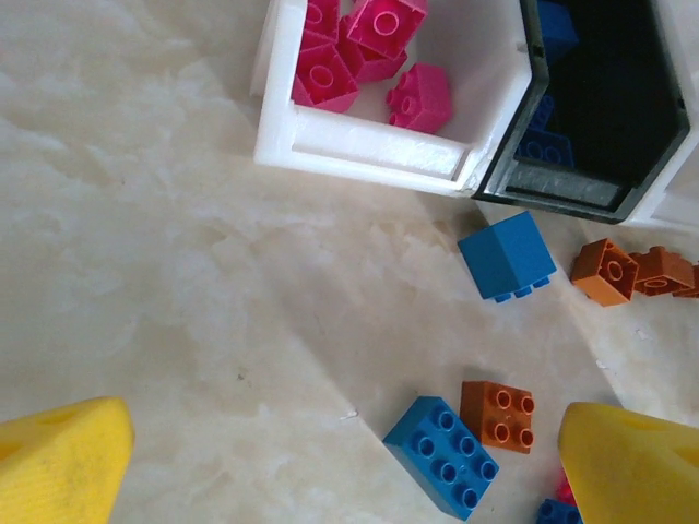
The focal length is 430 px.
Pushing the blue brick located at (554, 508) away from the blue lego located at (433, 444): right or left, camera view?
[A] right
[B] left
A

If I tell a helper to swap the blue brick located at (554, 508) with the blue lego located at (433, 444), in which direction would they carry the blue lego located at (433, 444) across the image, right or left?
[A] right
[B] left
A

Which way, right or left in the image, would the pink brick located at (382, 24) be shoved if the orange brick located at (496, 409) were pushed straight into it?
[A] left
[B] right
A

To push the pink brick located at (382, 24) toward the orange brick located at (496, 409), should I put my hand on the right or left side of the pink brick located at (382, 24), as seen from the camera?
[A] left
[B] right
A

